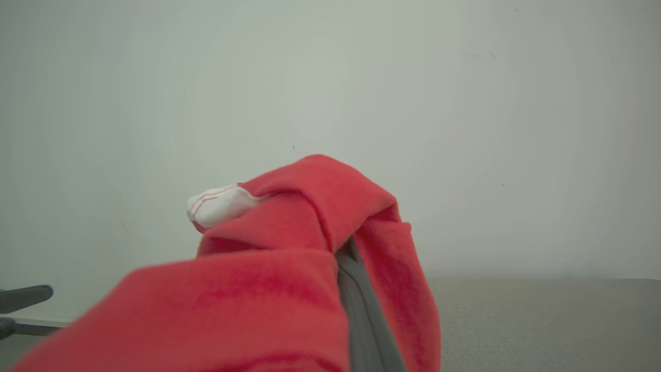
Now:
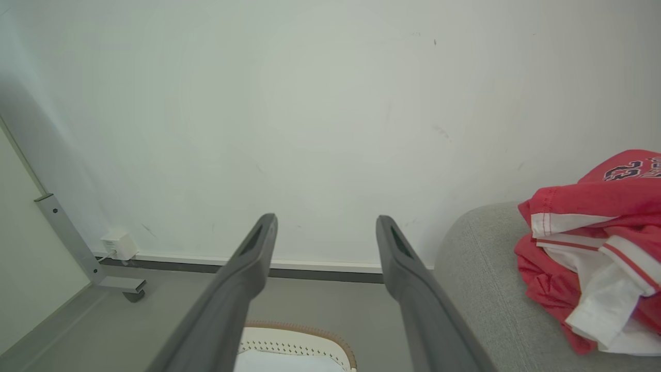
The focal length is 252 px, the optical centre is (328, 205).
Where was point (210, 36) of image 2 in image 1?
[100, 110]
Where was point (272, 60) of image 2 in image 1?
[159, 143]
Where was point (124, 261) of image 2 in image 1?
out of view
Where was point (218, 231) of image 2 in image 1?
[67, 294]
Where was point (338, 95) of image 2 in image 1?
[217, 184]
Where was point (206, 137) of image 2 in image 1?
[75, 196]
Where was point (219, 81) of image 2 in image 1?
[101, 148]
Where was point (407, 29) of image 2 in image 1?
[277, 147]
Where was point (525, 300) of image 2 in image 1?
out of view
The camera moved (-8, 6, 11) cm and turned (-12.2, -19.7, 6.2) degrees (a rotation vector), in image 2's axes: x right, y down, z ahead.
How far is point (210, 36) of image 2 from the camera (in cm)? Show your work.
In image 1: (100, 110)
Lens distortion: too large to triangulate
Depth: about 50.5 cm
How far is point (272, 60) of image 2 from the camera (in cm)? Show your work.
In image 1: (159, 143)
Lens distortion: small
Without the rotation = (159, 143) rotated by (12.2, 19.7, -6.2) degrees = (250, 110)
Parallax in y = 110 - 60 = 50 px
Pixels from centre = 110 - 205 = -95 px
Depth = (focal length * move down - pixels from centre * move ahead) / parallax = (252 * 6 - (-95) * 11) / 50 = (1512 - (-1045)) / 50 = 2557 / 50 = 51.1 cm
